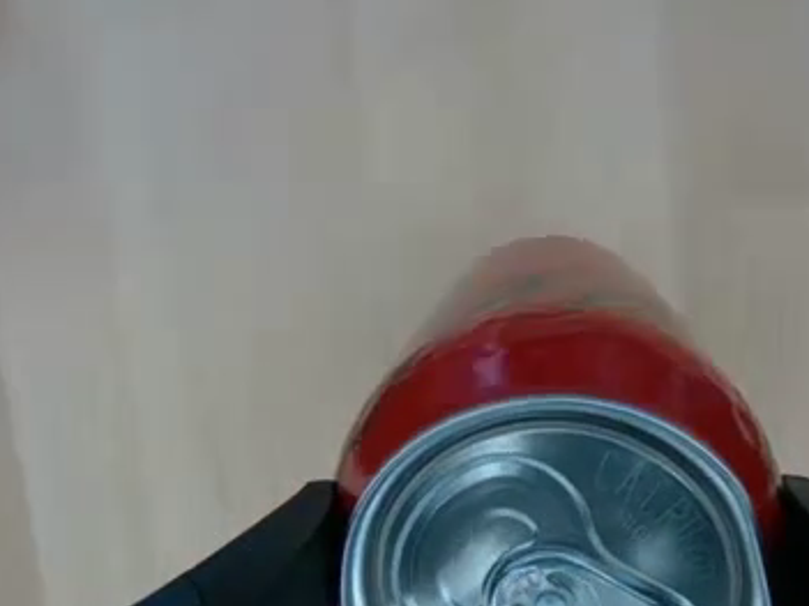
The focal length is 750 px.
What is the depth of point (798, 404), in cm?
24.1
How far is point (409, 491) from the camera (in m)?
0.091
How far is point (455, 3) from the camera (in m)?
0.233
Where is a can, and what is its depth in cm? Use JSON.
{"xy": [561, 475], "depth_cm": 9.0}
